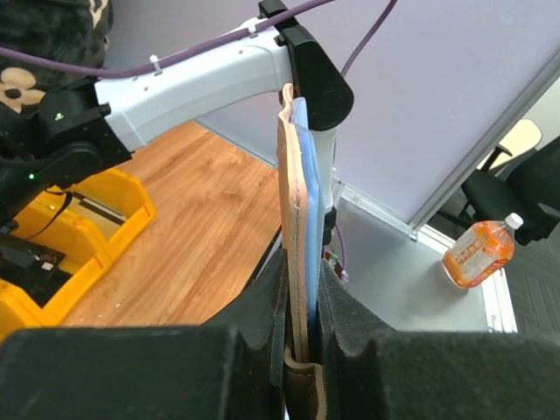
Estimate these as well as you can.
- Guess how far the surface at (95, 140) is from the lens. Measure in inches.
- 14 in
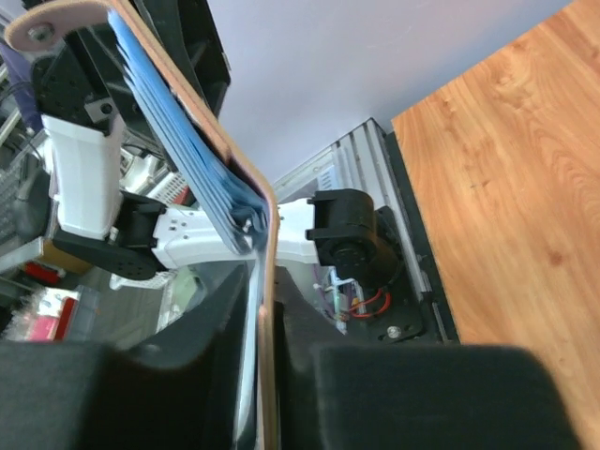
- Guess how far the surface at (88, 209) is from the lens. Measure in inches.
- 16 in
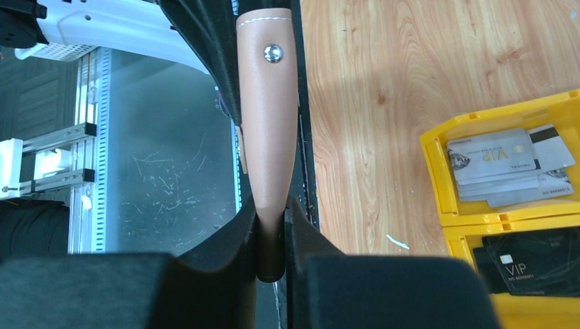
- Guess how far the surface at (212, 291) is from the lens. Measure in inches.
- 2 in
